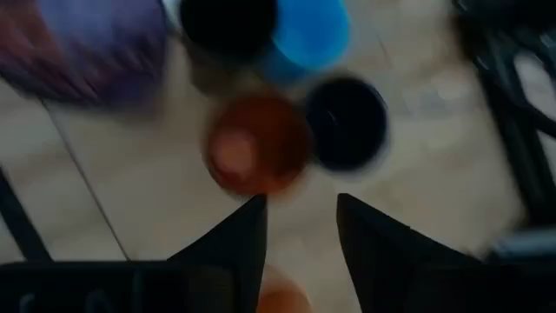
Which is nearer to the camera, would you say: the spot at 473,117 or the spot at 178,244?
spot at 178,244

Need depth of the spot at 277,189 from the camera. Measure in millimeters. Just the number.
228

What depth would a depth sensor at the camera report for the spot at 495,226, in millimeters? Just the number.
521

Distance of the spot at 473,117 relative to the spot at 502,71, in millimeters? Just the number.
94

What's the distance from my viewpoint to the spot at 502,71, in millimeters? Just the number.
494

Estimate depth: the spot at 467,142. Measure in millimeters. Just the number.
498

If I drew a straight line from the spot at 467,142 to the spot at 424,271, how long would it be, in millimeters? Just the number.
544

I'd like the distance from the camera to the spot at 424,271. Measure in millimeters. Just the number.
53

